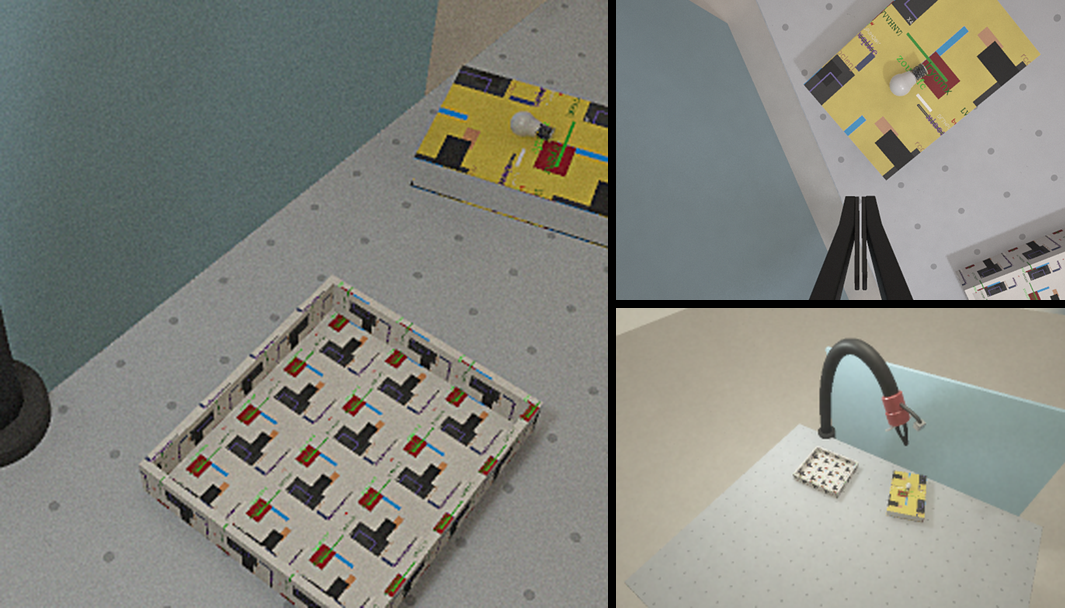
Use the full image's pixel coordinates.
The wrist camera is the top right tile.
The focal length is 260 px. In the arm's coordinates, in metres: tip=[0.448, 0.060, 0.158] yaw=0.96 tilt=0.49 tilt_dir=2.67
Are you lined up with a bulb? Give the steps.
Bulb: at (907, 79)
Where the gripper would land: (870, 153)
Gap right in the picture ≈ 0.036 m
Gap up in the picture ≈ 0.076 m
Picture right, in the arm's axes = (cos(yaw), sin(yaw)) = (cos(0.96), sin(0.96)) = (0.574, 0.819)
Picture up, in the arm's axes = (-sin(yaw), cos(yaw)) = (-0.819, 0.574)
Move = gap right × picture right + gap up × picture up = 0.036 × (0.574, 0.819) + 0.076 × (-0.819, 0.574) = (-0.042, 0.073) m
New position = tip + move = (0.448, 0.060) + (-0.042, 0.073) = (0.406, 0.133) m
Distance to move = √((-0.042)² + 0.073²) = 0.084 m
Lined up (within 0.02 m)? 0.084 ≥ 0.02, so no
